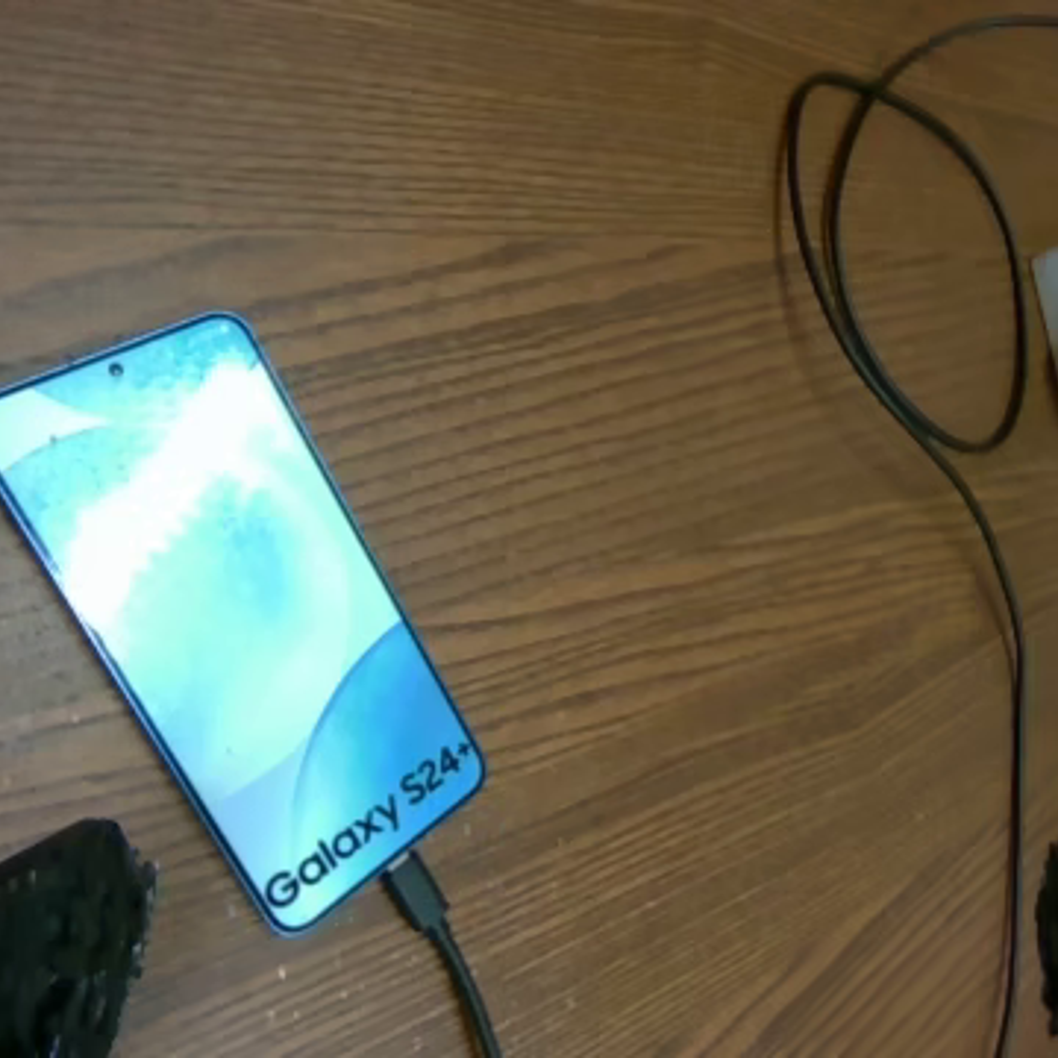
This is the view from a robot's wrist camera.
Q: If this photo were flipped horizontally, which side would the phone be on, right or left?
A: Right.
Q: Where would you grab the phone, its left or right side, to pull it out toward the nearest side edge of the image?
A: Left.
